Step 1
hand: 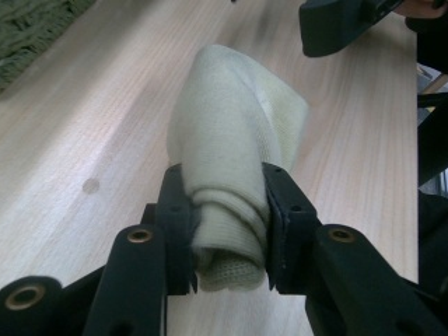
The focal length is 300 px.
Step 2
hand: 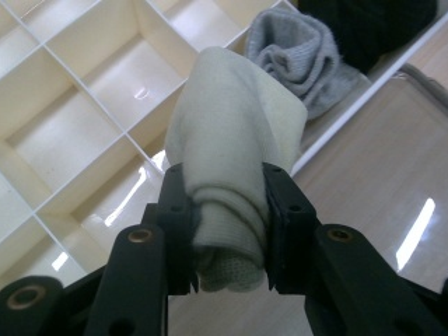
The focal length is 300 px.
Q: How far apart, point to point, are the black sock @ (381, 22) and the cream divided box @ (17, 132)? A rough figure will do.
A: approx. 21 cm
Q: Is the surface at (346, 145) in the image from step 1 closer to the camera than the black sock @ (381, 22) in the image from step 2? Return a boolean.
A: false
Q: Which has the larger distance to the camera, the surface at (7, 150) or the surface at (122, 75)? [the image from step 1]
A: the surface at (122, 75)
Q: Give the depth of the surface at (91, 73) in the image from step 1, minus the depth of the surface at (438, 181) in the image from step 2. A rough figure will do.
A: -9 cm
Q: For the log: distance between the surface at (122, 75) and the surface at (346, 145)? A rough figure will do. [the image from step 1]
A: approx. 12 cm
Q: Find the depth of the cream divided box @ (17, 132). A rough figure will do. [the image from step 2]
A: approx. 18 cm
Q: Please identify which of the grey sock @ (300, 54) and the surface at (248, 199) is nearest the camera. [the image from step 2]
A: the surface at (248, 199)
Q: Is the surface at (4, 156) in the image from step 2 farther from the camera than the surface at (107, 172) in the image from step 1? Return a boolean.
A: true
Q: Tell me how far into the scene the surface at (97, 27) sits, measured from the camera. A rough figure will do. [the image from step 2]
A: approx. 17 cm
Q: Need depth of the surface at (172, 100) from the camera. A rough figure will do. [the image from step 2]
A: approx. 16 cm
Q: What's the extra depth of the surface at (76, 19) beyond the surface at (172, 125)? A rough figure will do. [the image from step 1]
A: approx. 2 cm
